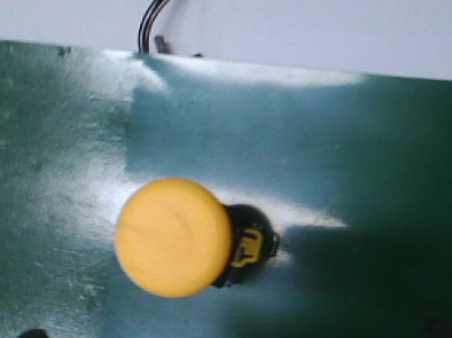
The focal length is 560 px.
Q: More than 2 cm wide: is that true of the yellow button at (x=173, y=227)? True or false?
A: true
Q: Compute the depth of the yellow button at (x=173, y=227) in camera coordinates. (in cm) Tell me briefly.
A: Roughly 15.1 cm.
